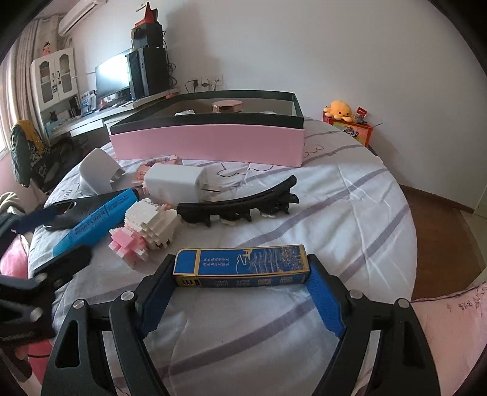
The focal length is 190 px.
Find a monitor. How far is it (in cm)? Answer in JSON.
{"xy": [112, 74], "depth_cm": 99.0}
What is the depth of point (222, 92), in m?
0.359
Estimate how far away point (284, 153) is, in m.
0.196
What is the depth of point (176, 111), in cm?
38.3
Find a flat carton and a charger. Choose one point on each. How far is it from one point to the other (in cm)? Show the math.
Flat carton: at (240, 265), depth ≈ 10.0 cm
Charger: at (173, 183), depth ≈ 13.4 cm
Difference in the image plane ≈ 7.0 cm
Depth difference = 13.4 - 10.0 = 3.4 cm
Distance = √(difference in the image plane² + depth difference²) = √(7.0² + 3.4²) = 7.8 cm
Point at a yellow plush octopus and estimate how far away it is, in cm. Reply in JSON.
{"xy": [338, 110], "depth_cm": 91.0}
